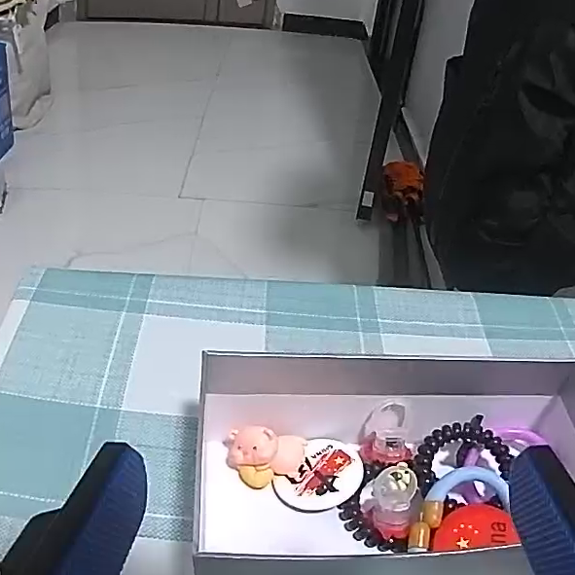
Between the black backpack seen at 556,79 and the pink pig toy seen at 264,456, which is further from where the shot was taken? black backpack
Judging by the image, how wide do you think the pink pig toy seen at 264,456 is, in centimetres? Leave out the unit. 3.4
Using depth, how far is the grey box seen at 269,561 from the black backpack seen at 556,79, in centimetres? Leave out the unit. 44.2
